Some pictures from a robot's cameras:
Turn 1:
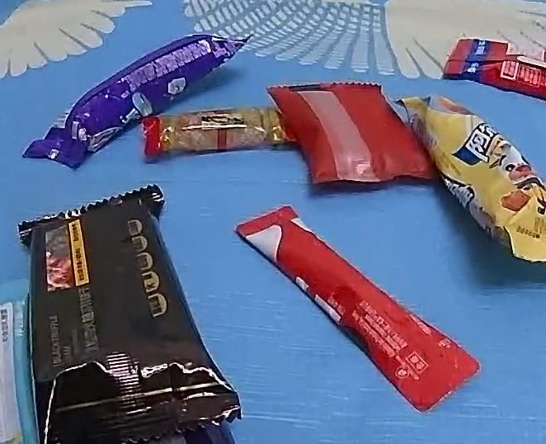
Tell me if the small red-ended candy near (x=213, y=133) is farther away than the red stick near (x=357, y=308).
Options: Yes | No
Yes
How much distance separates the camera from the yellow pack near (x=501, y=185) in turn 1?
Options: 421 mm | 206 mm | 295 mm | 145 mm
206 mm
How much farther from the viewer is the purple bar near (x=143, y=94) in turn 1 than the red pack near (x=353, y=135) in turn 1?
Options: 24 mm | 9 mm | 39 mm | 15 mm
39 mm
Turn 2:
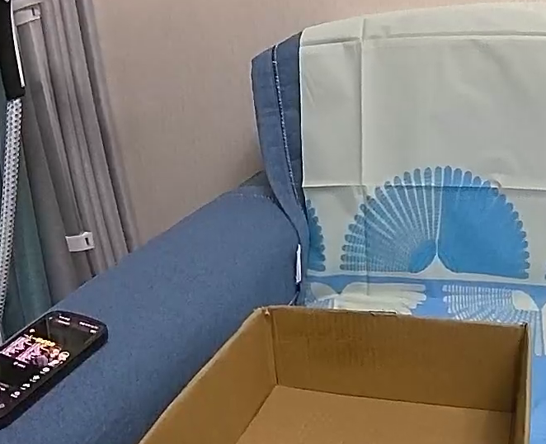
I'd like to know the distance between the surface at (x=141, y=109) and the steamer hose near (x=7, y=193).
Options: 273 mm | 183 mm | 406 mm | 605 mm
406 mm
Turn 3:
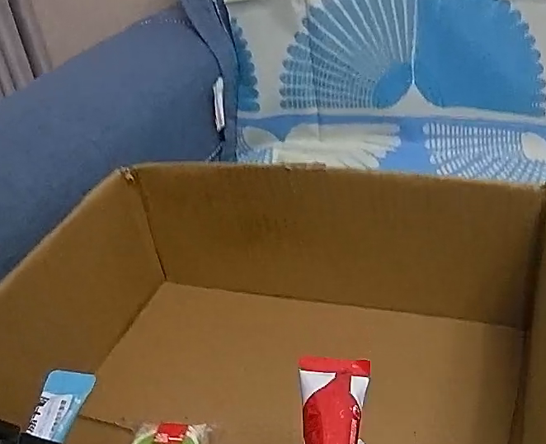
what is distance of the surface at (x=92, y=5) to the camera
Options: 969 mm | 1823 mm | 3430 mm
969 mm
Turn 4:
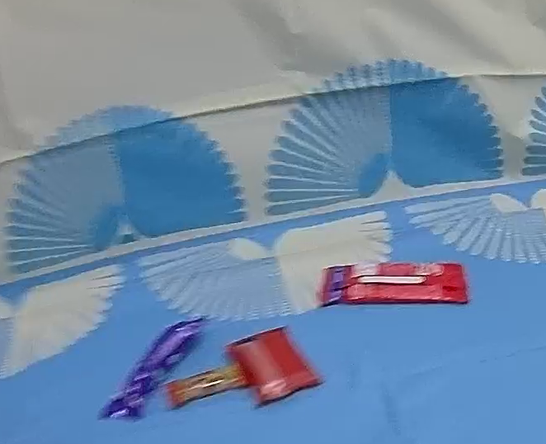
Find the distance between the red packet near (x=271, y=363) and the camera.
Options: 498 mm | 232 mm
498 mm
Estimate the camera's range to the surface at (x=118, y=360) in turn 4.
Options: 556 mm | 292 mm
556 mm
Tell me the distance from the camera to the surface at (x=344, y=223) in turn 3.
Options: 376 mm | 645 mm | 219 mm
376 mm
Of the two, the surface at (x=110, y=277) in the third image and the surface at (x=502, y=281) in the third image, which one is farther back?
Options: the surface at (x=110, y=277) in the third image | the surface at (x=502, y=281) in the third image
the surface at (x=110, y=277) in the third image
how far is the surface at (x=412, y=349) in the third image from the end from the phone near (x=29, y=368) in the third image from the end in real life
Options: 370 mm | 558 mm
370 mm
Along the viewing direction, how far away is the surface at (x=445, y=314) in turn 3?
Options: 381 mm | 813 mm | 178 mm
381 mm
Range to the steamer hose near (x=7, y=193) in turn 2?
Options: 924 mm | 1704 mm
924 mm
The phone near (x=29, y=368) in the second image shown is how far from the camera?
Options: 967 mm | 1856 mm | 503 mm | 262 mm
503 mm
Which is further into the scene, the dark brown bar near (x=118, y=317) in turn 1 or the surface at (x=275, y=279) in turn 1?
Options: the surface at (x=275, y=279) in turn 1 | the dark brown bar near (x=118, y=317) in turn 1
the surface at (x=275, y=279) in turn 1
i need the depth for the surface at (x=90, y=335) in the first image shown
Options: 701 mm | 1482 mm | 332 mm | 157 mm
157 mm
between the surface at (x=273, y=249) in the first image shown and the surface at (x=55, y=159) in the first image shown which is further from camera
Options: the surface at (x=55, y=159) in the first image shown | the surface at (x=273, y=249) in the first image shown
the surface at (x=55, y=159) in the first image shown
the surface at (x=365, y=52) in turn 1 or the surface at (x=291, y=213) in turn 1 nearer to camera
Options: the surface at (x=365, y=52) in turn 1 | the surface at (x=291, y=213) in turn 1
the surface at (x=291, y=213) in turn 1
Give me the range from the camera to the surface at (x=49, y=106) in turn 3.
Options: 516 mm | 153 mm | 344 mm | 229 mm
516 mm
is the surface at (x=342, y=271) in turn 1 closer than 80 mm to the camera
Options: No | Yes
No
